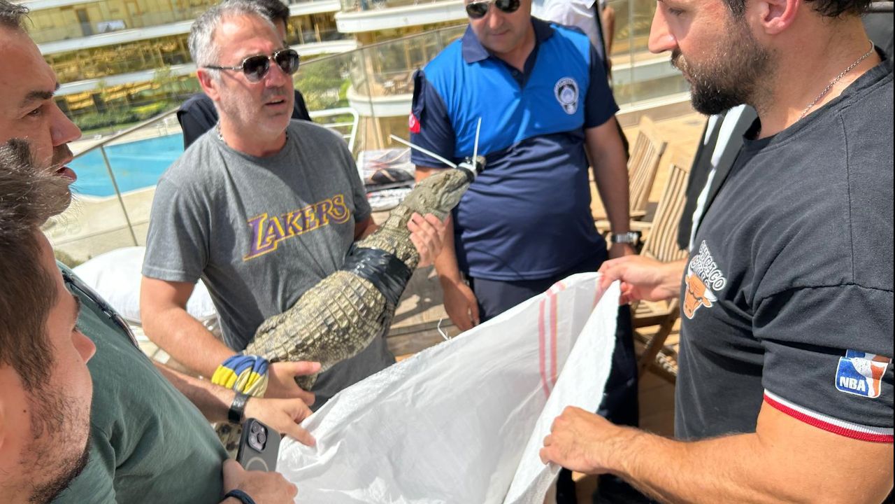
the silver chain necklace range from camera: 87.3 cm
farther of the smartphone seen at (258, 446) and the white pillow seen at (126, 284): the white pillow
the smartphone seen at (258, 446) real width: 7.5 cm
